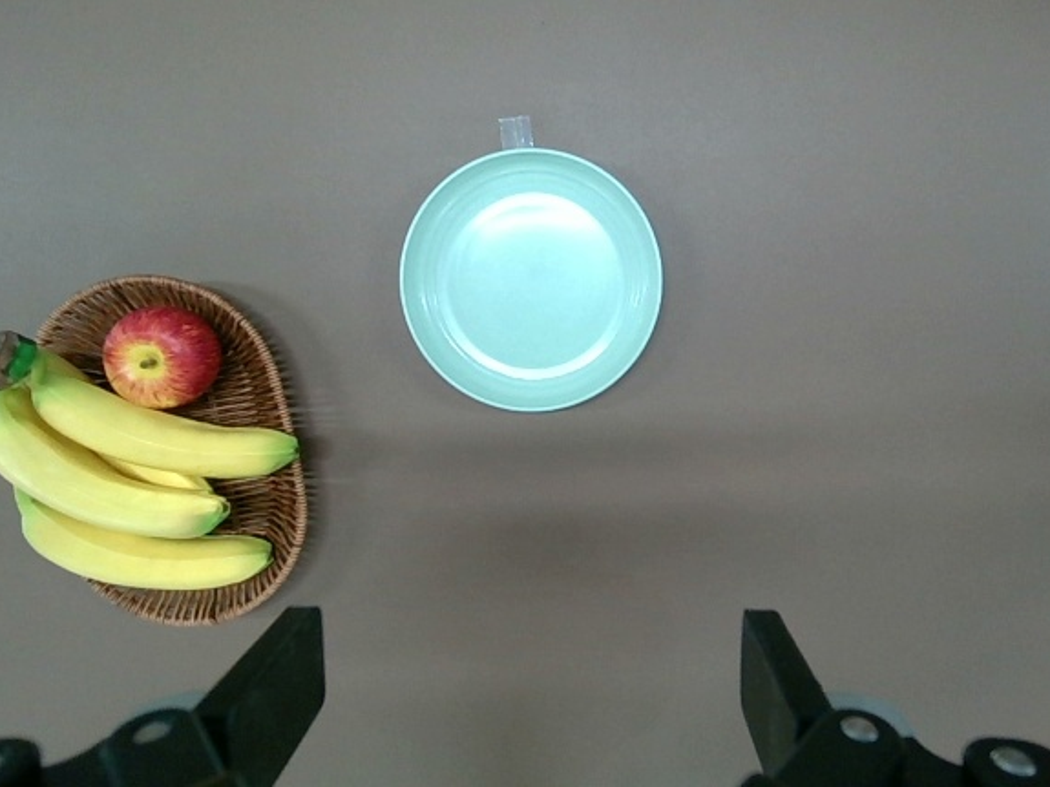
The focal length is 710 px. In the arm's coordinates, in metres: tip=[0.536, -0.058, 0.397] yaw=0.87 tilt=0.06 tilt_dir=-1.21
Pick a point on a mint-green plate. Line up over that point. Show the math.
Mint-green plate: at (530, 267)
Spot straight below the gripper: (581, 365)
Offset right in the picture ≈ -0.037 m
Offset up in the picture ≈ 0.077 m
Picture right, in the arm's axes = (cos(yaw), sin(yaw)) = (cos(0.87), sin(0.87)) = (0.645, 0.764)
Picture up, in the arm's axes = (-sin(yaw), cos(yaw)) = (-0.764, 0.645)
Move = offset right × picture right + offset up × picture up = -0.037 × (0.645, 0.764) + 0.077 × (-0.764, 0.645) = (-0.083, 0.021) m
New position = tip + move = (0.536, -0.058) + (-0.083, 0.021) = (0.453, -0.037) m
Distance to move = √((-0.083)² + 0.021²) = 0.086 m
Lined up before the move (within 0.02 m)? 0.086 ≥ 0.02, so no
